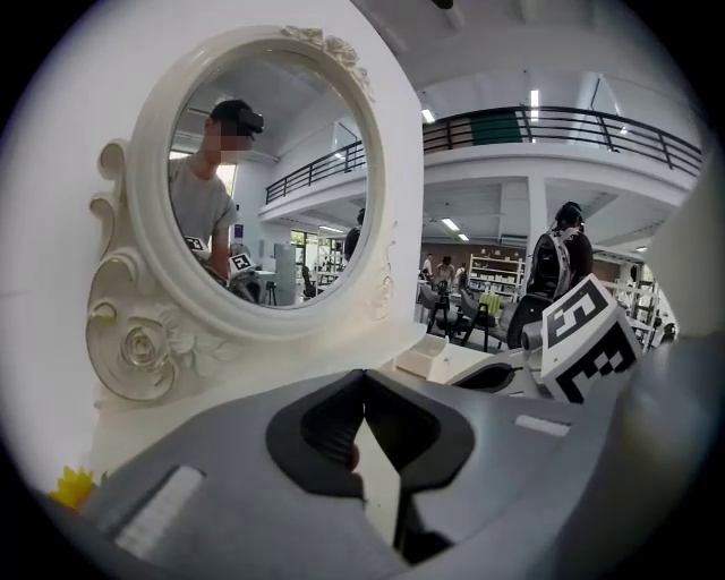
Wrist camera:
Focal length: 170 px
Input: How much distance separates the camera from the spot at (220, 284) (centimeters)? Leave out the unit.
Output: 18.9
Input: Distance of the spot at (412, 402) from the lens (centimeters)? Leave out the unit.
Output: 6.6
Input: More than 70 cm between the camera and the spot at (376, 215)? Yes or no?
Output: No
